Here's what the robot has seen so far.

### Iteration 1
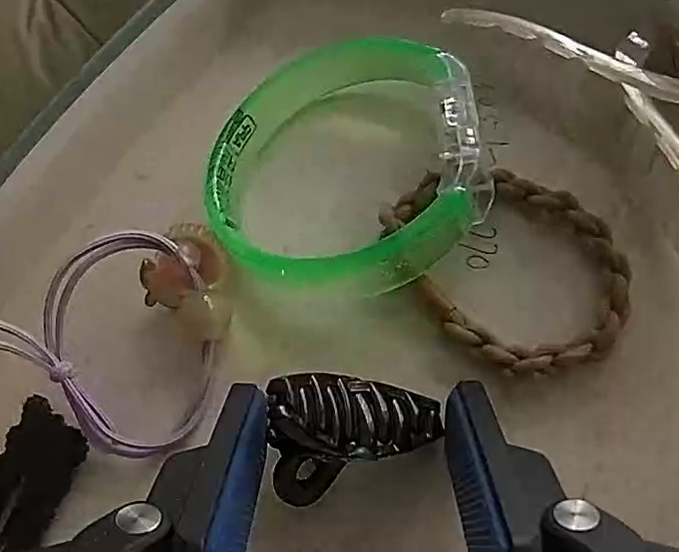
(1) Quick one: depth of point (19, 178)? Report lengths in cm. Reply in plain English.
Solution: 16.6 centimetres or so.
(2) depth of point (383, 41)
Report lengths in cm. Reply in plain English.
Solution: Somewhere near 16.1 centimetres.

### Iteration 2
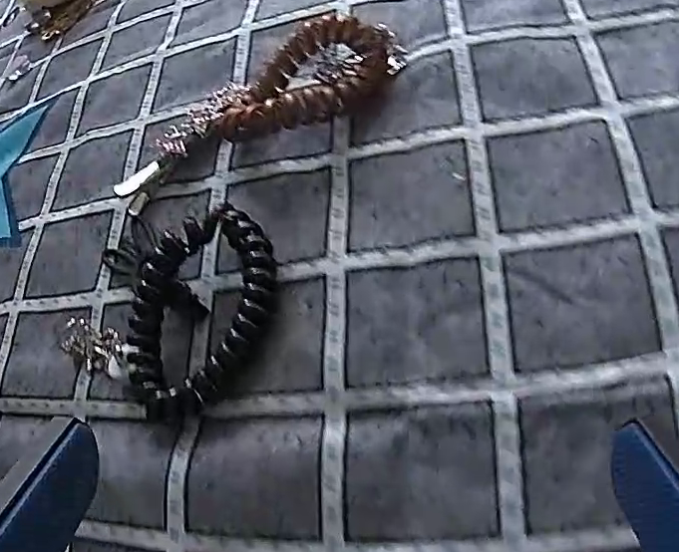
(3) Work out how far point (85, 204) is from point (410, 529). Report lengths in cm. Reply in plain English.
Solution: Estimated: 17.1 centimetres.
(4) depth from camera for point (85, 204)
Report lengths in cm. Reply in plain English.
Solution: Its depth is about 22.6 centimetres.
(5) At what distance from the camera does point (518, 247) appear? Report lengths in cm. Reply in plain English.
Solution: 15.7 centimetres.

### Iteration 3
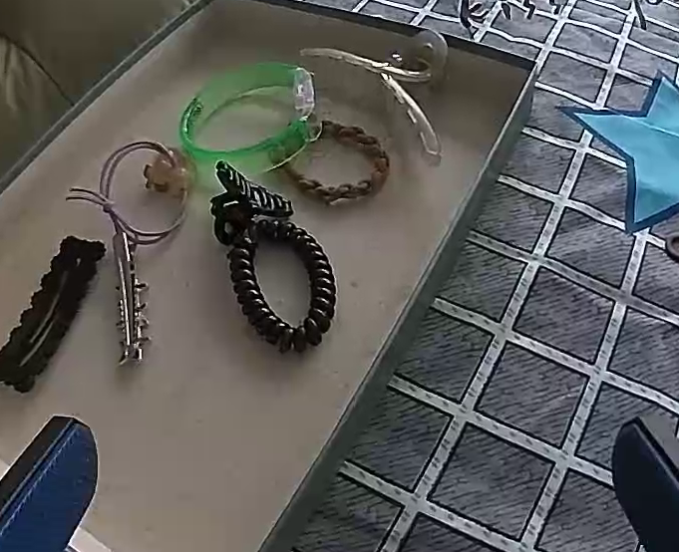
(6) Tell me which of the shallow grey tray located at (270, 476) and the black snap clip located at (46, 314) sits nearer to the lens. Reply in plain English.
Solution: That's the shallow grey tray.
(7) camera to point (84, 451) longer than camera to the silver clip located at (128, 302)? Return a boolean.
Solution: false
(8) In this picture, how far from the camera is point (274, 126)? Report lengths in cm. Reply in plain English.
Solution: Estimated at 31.8 centimetres.
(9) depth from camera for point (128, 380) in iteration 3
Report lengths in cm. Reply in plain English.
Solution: About 24.2 centimetres from the camera.
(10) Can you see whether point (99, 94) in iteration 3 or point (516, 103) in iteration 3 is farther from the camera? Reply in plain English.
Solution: I'd go with point (99, 94) in iteration 3.
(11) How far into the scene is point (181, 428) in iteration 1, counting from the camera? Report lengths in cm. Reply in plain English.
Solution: It's about 14.2 centimetres away.
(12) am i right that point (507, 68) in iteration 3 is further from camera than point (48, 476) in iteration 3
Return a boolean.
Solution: true
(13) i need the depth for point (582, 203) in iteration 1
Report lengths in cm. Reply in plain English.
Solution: Around 14.2 centimetres.
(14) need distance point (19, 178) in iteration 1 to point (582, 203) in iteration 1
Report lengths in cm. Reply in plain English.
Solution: The distance is about 15.9 centimetres.
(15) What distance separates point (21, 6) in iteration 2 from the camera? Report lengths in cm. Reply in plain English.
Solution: The depth is 35.9 centimetres.
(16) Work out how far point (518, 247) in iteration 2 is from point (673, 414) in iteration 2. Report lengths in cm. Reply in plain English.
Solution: Estimated: 5.9 centimetres.
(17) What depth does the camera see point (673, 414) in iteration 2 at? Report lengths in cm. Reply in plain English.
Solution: It's about 12.4 centimetres away.
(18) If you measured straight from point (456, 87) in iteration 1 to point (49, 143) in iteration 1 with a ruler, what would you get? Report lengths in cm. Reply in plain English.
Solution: Approximately 12.0 centimetres.
